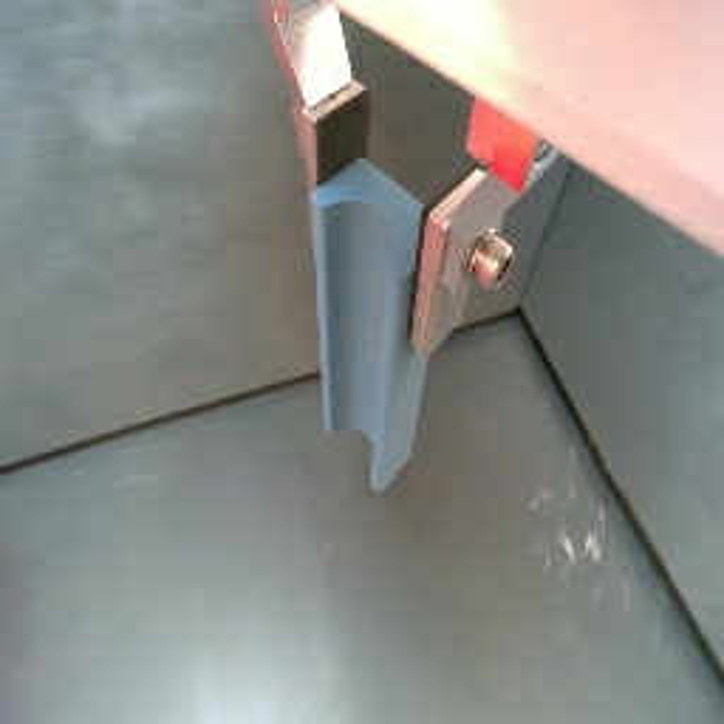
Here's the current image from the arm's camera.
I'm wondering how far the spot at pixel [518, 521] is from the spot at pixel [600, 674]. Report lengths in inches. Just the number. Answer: 2.7
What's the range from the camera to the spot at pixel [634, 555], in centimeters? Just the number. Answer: 25.7
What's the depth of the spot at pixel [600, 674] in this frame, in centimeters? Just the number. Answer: 22.8
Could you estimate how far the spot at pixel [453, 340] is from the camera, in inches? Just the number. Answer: 13.0
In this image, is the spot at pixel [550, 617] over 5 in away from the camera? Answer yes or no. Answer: yes
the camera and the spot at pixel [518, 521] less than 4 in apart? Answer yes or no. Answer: no
